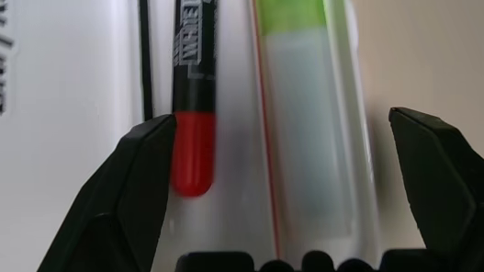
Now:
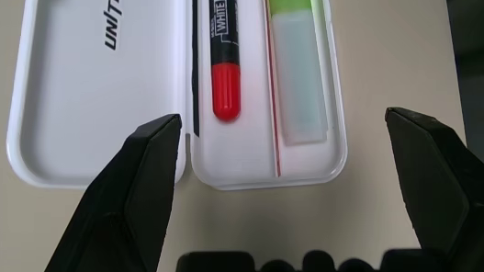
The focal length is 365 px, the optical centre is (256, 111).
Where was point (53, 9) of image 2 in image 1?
out of view
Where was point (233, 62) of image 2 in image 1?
[206, 110]
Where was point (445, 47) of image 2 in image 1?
out of view
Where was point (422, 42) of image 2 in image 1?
out of view
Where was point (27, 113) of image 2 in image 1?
out of view
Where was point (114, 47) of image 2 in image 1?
[1, 110]
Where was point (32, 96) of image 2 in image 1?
out of view
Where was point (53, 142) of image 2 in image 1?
out of view
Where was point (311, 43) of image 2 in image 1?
[326, 79]
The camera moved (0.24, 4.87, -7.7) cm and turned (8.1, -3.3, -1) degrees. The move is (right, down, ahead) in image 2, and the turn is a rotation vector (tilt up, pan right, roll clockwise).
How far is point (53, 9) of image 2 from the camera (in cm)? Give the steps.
In image 1: out of view, so can't triangulate
Estimated depth ≈ 17.0 cm
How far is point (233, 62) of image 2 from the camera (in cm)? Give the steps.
In image 1: (206, 110)
Lens distortion: small
Corrected for the turn = (206, 110) rotated by (-8.1, 3.3, 1) degrees = (227, 161)
Disparity in y = 161 - 62 = 99 px
Pixels from centre = 161 - 111 = 50 px
Depth = (focal length · move down - pixels from centre · move ahead) / disparity = (365 · 4.87 - 50 · (-7.7)) / 99 = (1777.55 - (-385)) / 99 = 2162.55 / 99 = 21.8 cm
